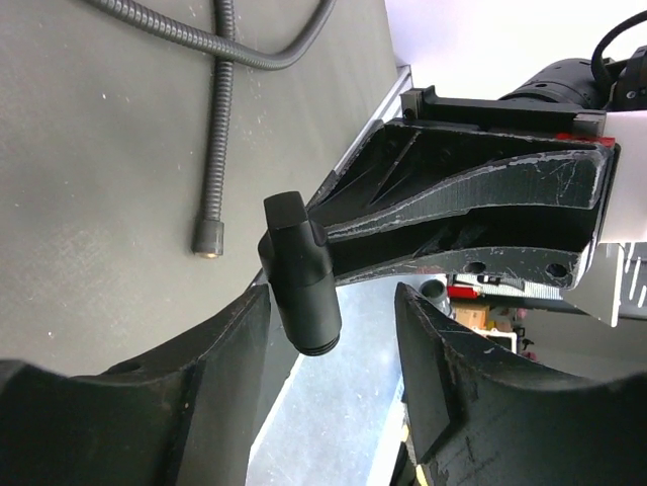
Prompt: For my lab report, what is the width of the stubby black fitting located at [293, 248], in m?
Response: 0.023 meters

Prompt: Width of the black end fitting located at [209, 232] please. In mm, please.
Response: 21 millimeters

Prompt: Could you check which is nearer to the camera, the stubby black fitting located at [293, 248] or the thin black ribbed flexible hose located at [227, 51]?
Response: the stubby black fitting

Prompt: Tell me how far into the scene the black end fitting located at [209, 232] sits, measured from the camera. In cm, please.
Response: 30.2 centimeters

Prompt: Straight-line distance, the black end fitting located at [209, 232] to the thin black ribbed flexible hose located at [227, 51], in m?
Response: 0.140 meters

